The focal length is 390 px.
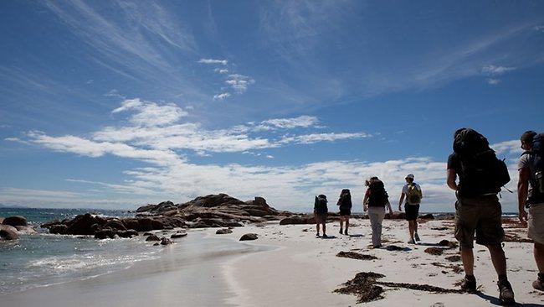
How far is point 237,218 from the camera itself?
4359 centimetres

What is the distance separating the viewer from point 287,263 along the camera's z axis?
9.37 meters

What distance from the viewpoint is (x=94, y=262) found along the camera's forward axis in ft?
42.8

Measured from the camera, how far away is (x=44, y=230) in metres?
37.0

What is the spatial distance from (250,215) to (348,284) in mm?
43960

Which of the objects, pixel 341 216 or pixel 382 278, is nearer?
pixel 382 278

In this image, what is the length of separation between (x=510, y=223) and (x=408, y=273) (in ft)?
58.2

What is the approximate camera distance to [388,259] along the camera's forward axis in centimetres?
846

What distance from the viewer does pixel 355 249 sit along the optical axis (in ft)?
35.2

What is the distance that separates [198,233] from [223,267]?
17828 millimetres

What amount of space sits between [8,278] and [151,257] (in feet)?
14.9

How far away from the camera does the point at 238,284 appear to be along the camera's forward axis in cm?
728

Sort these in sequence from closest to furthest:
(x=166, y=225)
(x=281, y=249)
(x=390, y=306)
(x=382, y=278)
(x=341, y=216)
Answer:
(x=390, y=306), (x=382, y=278), (x=281, y=249), (x=341, y=216), (x=166, y=225)

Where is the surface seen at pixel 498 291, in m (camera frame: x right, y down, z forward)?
(2.95, 1.80, 5.08)

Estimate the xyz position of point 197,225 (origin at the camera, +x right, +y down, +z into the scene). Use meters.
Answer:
(-6.95, 6.64, 36.12)

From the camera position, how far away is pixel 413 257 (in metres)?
8.42

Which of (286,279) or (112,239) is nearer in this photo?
(286,279)

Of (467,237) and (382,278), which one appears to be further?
(382,278)

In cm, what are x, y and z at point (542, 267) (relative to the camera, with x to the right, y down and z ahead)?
(352, 147, 506)

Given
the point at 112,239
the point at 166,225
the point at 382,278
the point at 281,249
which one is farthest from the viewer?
the point at 166,225

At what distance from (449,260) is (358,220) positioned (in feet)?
84.4

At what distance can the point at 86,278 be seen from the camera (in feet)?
30.7

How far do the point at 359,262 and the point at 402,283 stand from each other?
2361 mm
